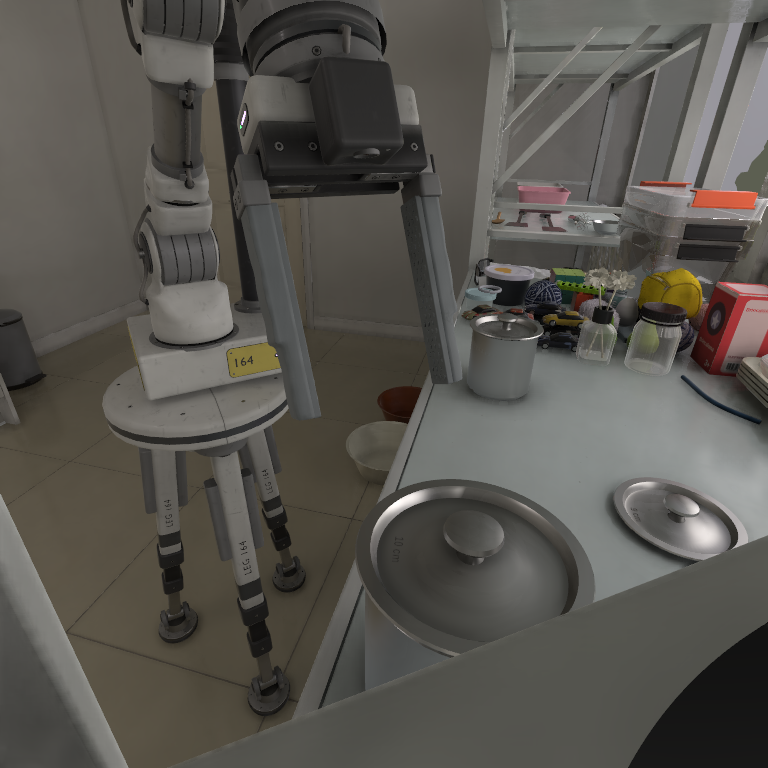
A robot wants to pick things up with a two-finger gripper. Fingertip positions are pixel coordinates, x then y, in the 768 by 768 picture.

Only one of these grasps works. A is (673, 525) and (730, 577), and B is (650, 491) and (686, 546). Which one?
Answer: B

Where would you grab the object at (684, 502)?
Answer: [[645, 503], [709, 531]]

